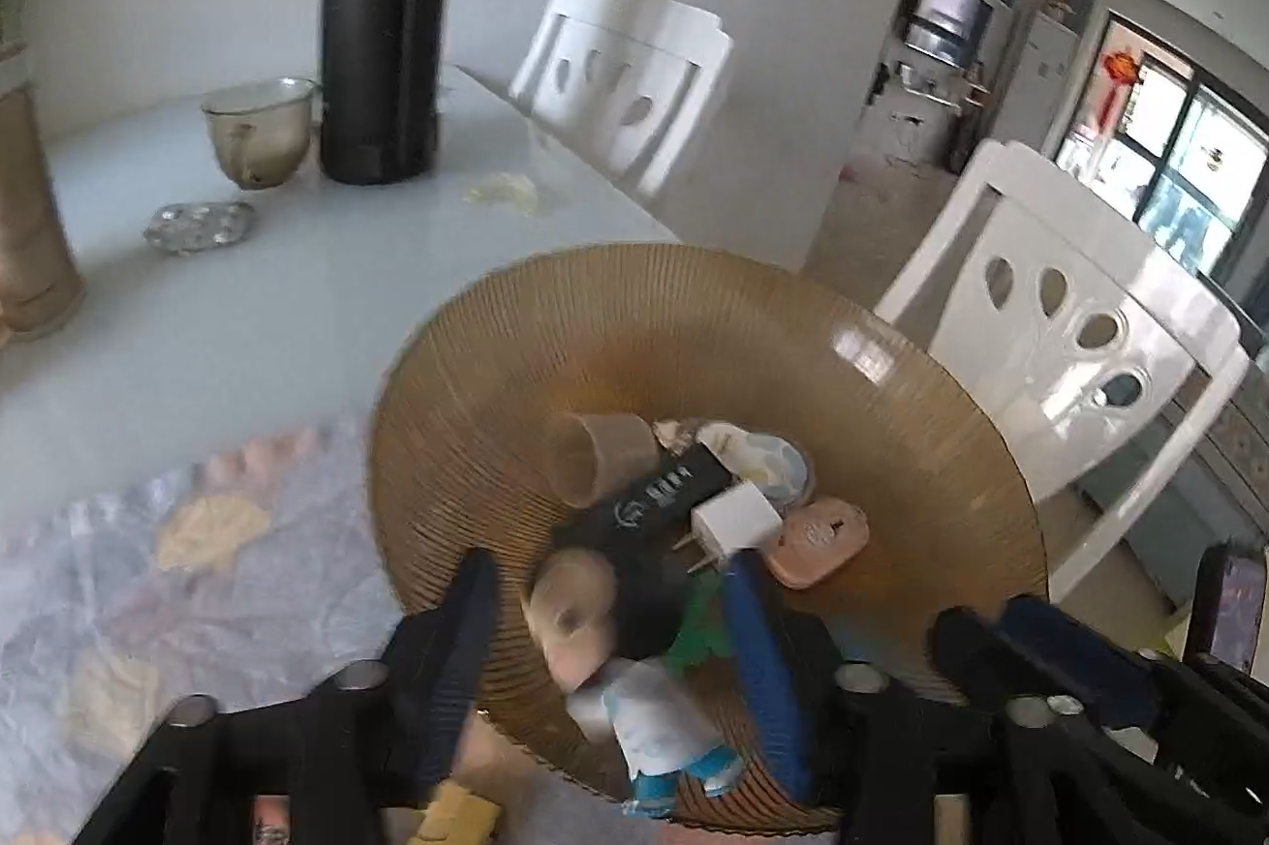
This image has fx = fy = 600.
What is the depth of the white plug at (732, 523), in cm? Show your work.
Actual size: about 3.2 cm
Edge pixels: (700, 543), (769, 501)
Size in pixels = sqrt((769 - 700)^2 + (543 - 501)^2) = 81 px
Distance from the camera = focal length * actual size / size in pixels = 600 * 3.2 / 81 = 23.7 cm
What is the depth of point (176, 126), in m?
0.521
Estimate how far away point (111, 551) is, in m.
0.188
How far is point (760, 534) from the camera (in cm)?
22.2
